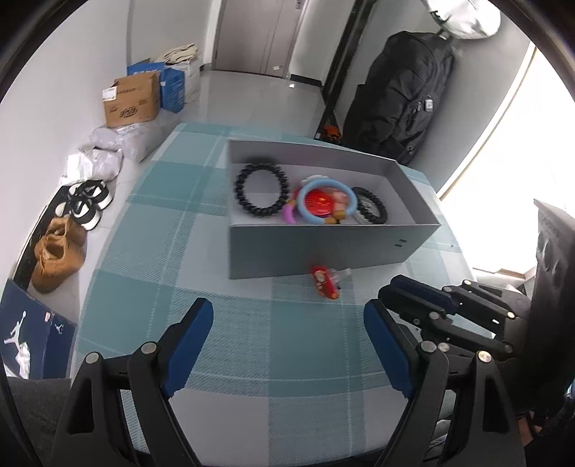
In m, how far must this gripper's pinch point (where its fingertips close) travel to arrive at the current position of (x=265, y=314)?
0.030

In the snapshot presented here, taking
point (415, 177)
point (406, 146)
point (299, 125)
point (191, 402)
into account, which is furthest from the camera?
point (299, 125)

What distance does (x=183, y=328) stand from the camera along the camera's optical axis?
0.081 meters

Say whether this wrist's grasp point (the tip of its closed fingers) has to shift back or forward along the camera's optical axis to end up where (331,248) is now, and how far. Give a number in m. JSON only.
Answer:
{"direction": "forward", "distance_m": 0.021}

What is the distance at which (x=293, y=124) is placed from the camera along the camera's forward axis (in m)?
1.214

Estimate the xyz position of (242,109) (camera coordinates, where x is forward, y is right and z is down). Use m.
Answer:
(1.216, -0.288, -0.877)

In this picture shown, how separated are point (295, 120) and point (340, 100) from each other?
32.0 centimetres

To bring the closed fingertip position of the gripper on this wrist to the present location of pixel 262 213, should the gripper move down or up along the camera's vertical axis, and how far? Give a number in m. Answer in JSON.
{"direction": "up", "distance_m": 0.064}

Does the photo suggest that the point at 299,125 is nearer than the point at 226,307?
No

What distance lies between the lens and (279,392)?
12.2 centimetres

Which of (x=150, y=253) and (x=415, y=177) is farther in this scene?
(x=415, y=177)

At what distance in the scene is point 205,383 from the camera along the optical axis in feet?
0.377

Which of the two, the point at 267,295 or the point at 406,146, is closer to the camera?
the point at 267,295

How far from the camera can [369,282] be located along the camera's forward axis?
0.618ft

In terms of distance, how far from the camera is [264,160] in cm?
18.8

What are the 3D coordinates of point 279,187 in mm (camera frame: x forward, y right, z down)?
(209, -8, -56)

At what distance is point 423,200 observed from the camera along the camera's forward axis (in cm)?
18.1

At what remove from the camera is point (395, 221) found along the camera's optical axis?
8.71 inches

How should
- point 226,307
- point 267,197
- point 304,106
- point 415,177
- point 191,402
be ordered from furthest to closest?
point 304,106 → point 415,177 → point 267,197 → point 226,307 → point 191,402

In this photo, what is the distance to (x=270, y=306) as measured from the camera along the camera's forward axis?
0.157m

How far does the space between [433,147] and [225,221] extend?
0.525 m

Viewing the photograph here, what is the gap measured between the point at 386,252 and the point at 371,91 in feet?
1.639

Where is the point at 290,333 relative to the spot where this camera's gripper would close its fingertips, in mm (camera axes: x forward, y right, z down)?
(18, 3, 28)

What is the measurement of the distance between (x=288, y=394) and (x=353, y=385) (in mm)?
49

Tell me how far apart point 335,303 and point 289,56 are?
246.5 cm

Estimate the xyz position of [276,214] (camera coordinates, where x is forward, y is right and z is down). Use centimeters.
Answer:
(20.5, -1.0, -2.9)

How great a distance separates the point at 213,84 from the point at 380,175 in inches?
74.91
